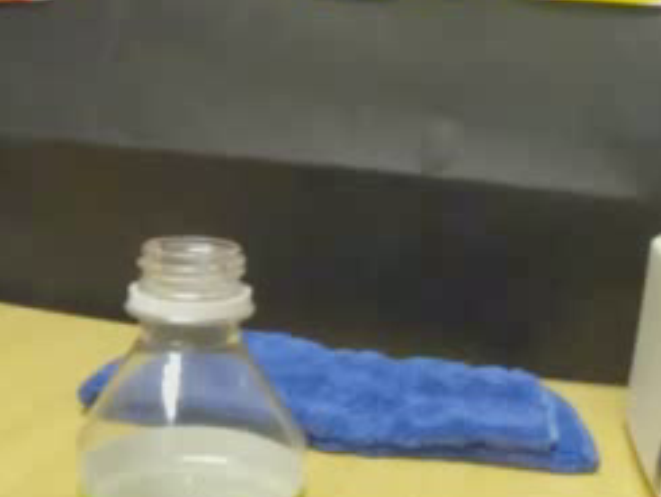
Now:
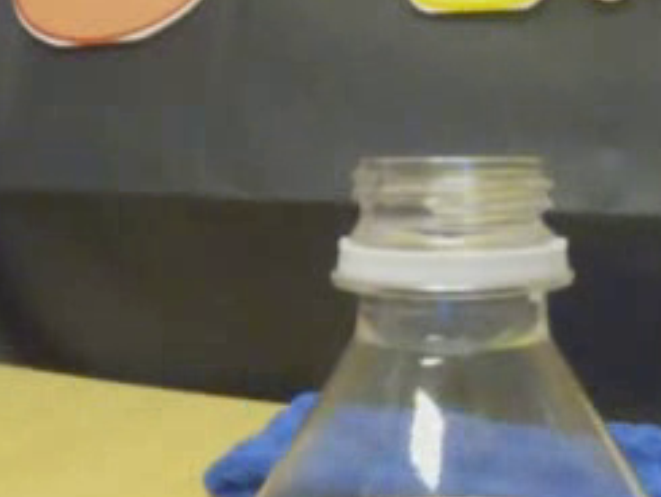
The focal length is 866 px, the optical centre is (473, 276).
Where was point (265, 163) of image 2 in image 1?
[148, 115]
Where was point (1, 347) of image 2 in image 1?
out of view
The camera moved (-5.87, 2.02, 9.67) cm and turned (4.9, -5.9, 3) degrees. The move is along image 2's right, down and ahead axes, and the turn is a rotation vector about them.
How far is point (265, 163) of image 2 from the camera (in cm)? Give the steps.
In image 1: (148, 115)
Lens distortion: too large to triangulate
Depth by eye ≈ 73.7 cm
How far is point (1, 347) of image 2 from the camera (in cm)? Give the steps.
In image 1: out of view, so can't triangulate
Depth by eye ≈ 86.1 cm
